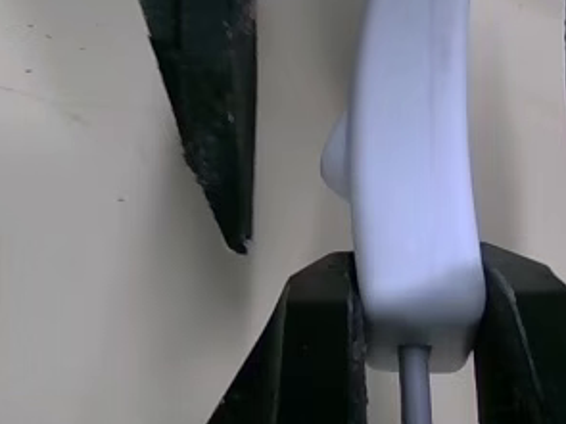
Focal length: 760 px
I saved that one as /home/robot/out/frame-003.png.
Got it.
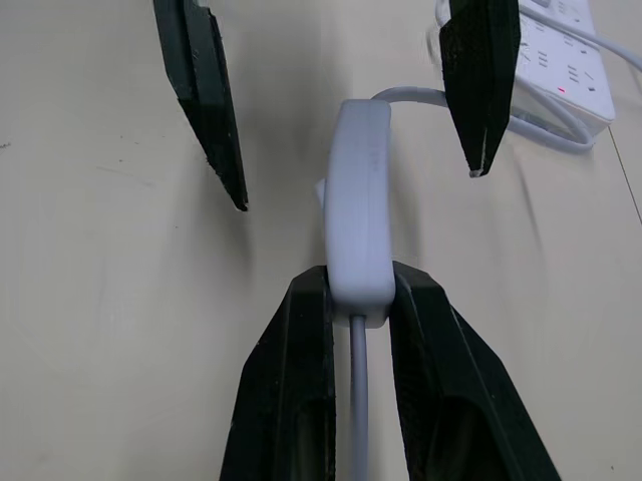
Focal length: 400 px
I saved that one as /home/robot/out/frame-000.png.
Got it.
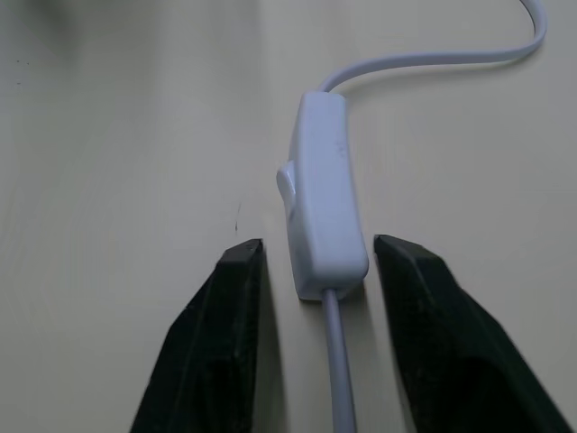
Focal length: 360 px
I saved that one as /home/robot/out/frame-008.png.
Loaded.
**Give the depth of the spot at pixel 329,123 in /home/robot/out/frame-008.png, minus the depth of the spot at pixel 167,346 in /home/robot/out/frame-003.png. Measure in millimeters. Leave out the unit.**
-61

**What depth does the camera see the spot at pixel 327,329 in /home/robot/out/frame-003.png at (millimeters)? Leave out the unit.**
74

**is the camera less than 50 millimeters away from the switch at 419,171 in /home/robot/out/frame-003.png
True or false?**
False.

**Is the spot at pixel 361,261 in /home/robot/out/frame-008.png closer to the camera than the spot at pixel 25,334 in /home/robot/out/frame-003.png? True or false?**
True.

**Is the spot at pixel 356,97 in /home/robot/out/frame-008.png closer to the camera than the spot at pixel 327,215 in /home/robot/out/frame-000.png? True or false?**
False.

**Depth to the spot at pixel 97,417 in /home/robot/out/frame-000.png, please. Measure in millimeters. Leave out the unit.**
127

